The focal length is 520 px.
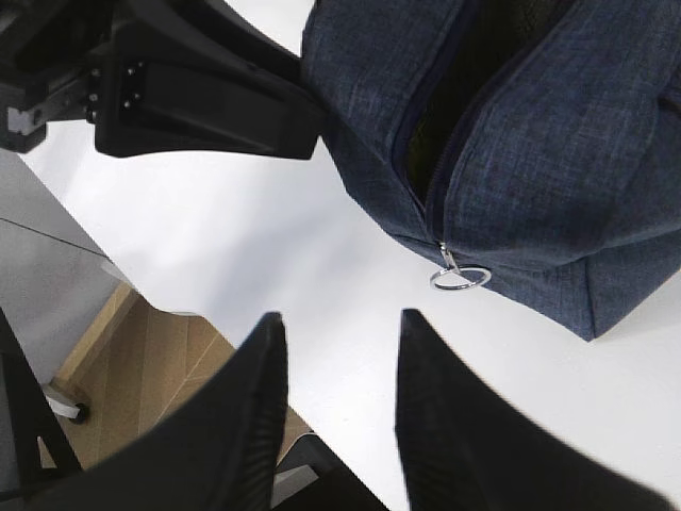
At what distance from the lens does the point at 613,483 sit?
6.0 cm

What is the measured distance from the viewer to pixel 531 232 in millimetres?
167

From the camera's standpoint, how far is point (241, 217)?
17.91 inches

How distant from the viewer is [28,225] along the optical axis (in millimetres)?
1146

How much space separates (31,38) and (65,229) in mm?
1179

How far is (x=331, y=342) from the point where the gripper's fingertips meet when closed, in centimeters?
25.4

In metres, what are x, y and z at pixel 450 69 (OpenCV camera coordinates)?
(0.038, -0.059, 0.186)

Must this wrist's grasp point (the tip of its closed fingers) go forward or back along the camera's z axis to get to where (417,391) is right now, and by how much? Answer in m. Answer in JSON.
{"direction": "back", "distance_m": 0.030}

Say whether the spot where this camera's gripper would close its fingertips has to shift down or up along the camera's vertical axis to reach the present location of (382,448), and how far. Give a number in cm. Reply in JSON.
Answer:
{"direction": "down", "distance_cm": 10.6}

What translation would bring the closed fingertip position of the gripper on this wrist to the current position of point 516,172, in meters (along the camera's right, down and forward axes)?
(0.054, -0.045, 0.039)

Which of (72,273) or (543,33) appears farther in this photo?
(72,273)

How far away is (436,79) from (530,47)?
32 millimetres

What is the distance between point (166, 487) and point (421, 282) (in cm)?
30.1

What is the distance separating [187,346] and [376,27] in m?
1.18

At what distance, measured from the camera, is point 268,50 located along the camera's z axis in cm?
21.1

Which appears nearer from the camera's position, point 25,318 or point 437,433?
point 437,433

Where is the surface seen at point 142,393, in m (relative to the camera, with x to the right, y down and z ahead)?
(-0.487, 0.379, 1.274)

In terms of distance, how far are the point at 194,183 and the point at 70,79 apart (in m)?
0.33

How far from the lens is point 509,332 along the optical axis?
31.2 cm

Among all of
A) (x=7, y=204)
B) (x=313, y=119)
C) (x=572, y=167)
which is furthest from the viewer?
(x=7, y=204)

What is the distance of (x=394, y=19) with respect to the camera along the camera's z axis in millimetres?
188

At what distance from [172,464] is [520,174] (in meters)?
0.13

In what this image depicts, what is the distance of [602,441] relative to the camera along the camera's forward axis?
270 mm

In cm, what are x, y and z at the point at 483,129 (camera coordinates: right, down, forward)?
(4.4, -3.4, 16.4)

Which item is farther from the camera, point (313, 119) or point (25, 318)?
point (25, 318)

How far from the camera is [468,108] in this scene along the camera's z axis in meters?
0.17

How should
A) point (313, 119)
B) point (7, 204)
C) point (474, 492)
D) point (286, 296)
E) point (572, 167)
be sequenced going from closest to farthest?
point (474, 492) < point (572, 167) < point (313, 119) < point (286, 296) < point (7, 204)
